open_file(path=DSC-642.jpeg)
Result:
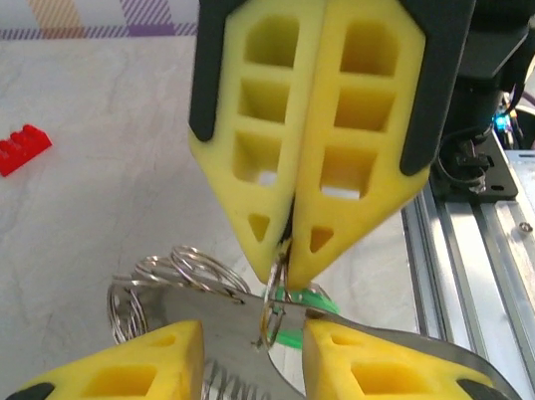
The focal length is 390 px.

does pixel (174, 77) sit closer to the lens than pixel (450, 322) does No
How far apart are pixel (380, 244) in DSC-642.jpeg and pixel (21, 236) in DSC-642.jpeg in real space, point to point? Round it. Somewhere around 13 in.
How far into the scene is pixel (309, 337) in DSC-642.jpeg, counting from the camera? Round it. Somewhere near 3 in.
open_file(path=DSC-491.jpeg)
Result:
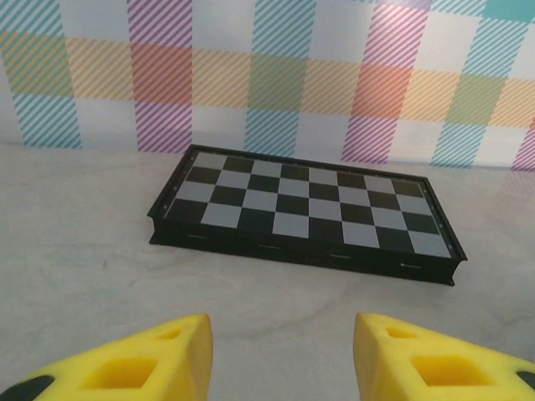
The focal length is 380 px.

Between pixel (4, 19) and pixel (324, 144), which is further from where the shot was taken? My answer is pixel (324, 144).
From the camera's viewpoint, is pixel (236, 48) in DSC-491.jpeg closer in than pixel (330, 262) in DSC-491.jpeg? No
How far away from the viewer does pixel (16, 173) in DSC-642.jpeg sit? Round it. 16 in or so.
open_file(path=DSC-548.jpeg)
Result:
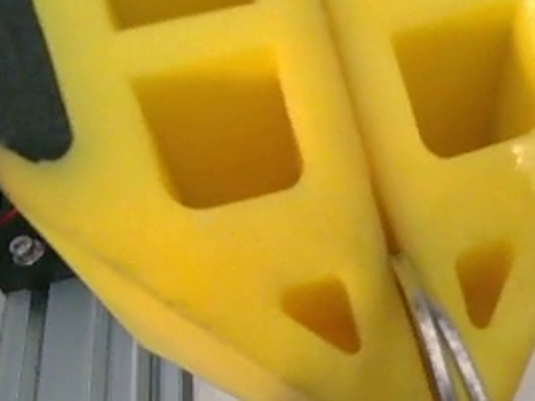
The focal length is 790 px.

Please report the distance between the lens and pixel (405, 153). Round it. It's about 2 in away.
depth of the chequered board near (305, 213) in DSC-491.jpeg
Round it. About 18 in.
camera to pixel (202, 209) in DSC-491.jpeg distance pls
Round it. Close to 17 in.
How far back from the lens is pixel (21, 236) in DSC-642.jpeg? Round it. Roughly 14 in.
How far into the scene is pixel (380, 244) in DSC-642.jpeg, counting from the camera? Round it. Its depth is about 13 in.
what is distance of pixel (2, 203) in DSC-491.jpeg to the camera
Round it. Roughly 19 in.
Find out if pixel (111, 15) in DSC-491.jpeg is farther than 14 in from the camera Yes
